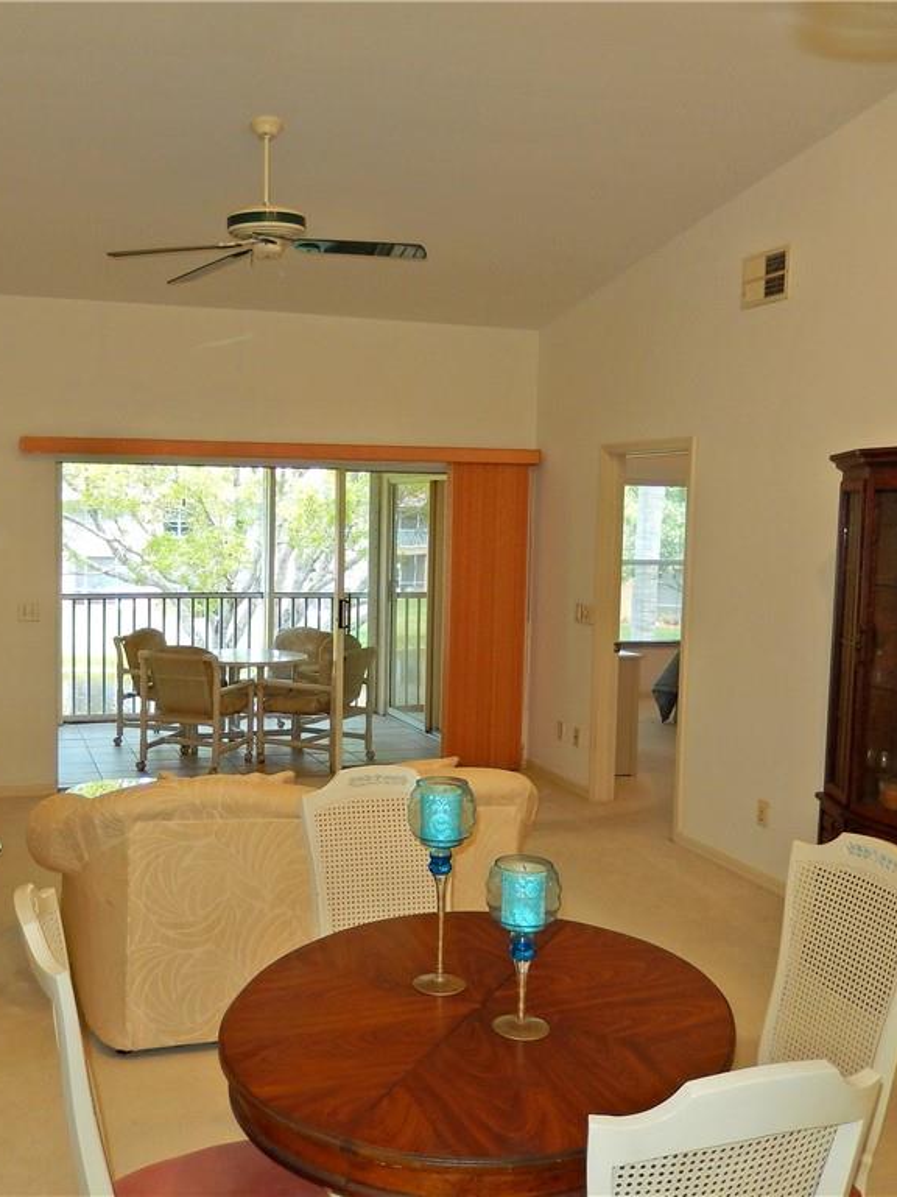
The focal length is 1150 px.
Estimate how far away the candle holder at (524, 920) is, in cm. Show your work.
Endpoints: (523, 854), (523, 1041)
True span ≈ 35.2 cm
Apparent span = 1041 − 854 = 187 px
Depth = focal length × true span / apparent span = 1150 × 35.2 / 187 = 216.5 cm
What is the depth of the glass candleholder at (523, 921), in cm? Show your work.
Endpoints: (523, 853), (523, 1042)
True span ≈ 35.4 cm
Apparent span = 1042 − 853 = 189 px
Depth = focal length × true span / apparent span = 1150 × 35.4 / 189 = 215.4 cm
